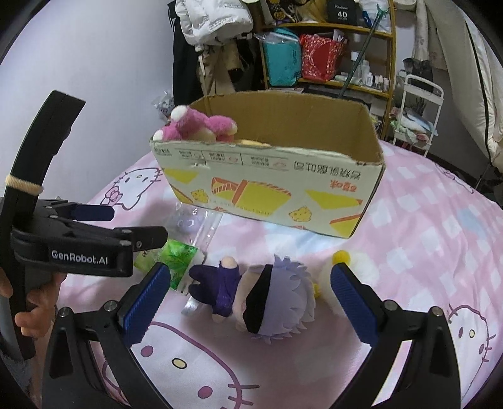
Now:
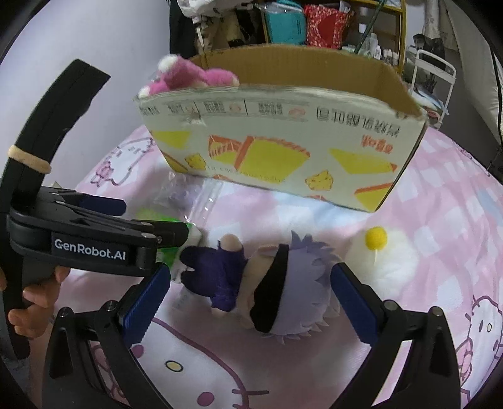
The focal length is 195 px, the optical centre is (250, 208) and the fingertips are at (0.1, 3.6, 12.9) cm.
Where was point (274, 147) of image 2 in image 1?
[263, 189]
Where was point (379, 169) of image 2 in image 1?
[347, 204]
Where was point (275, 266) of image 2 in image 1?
[261, 280]
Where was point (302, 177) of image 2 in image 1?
[286, 212]
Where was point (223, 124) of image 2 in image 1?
[224, 169]
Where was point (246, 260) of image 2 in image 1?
[241, 276]
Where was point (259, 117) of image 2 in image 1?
[252, 166]
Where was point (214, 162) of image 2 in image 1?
[216, 197]
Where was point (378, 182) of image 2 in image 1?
[348, 214]
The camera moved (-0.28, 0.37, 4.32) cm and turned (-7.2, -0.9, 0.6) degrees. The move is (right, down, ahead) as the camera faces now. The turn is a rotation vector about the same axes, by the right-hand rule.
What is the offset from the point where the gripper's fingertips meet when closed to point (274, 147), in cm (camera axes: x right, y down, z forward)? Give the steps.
In image 1: (263, 189)
Lens distortion: small
Corrected for the turn = (263, 189) rotated by (7.2, 0.9, -0.6) degrees = (266, 164)
Disparity in y = 164 − 147 = 17 px
Pixels from centre = 164 − 208 = -44 px
Depth = (focal length × move down − pixels from centre × move ahead) / disparity = (195 × 0.37 − (-44) × 4.32) / 17 = (72.15 − (-190.08)) / 17 = 262.23 / 17 = 15.4 cm
Right of the camera ≈ 2.0 cm
Down from the camera ≈ -5.0 cm
Offset = (right, down, depth) − fingertips = (2.0, -5.0, 15.4) − (0.1, 3.6, 12.9) = (1.9, -8.6, 2.5) cm
Is that point where the fingertips would close? no
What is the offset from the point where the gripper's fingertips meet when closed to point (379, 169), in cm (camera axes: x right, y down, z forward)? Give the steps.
In image 1: (347, 204)
Lens distortion: too large to triangulate
Depth by eye ≈ 12.1 cm
Right of the camera ≈ 9.7 cm
Down from the camera ≈ -3.0 cm
Offset = (right, down, depth) − fingertips = (9.7, -3.0, 12.1) − (0.1, 3.6, 12.9) = (9.6, -6.6, -0.8) cm
Is that point where the fingertips would close? no
